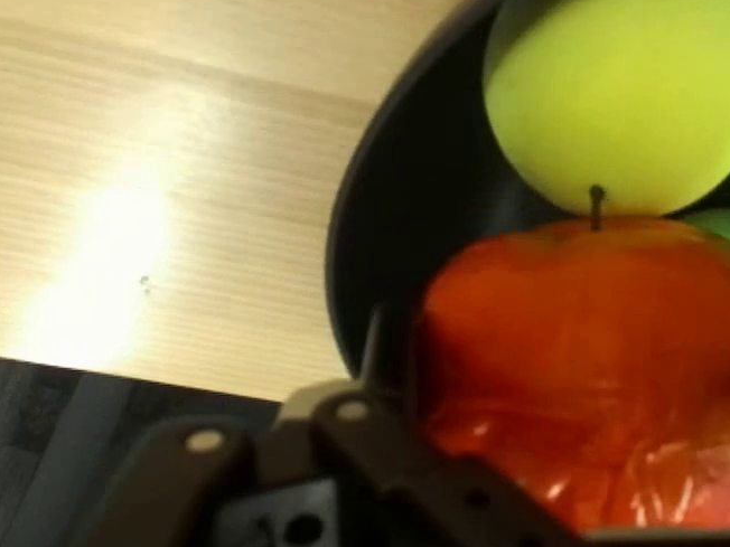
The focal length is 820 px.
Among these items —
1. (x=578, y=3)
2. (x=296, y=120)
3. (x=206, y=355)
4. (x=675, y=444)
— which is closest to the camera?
(x=675, y=444)

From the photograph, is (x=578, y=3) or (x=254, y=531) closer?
(x=254, y=531)

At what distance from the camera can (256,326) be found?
0.919ft

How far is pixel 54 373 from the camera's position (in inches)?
63.88

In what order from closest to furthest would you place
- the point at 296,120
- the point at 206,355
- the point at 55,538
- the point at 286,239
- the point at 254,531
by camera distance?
the point at 254,531 → the point at 296,120 → the point at 286,239 → the point at 206,355 → the point at 55,538

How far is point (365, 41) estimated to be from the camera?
214mm

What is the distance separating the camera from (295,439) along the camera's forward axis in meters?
0.12

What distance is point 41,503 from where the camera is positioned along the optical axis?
1.01 m

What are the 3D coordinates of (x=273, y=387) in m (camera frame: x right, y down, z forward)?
(-0.032, 0.041, 0.298)

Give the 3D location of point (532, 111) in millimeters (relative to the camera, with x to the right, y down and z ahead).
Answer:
(34, -33, 163)

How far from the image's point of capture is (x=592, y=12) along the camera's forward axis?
152 mm

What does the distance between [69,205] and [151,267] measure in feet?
0.10

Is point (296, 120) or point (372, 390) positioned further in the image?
point (296, 120)

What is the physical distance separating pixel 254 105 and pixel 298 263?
54mm

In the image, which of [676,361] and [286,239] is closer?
[676,361]

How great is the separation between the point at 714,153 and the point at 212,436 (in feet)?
0.36

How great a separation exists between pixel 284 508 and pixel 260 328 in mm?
177

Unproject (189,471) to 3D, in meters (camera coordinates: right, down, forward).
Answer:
(-0.021, 0.025, 0.105)

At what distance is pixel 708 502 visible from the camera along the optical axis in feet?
0.43

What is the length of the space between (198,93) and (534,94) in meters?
0.10

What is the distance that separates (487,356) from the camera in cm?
14.0

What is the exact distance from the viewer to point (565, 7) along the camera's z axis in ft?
0.51
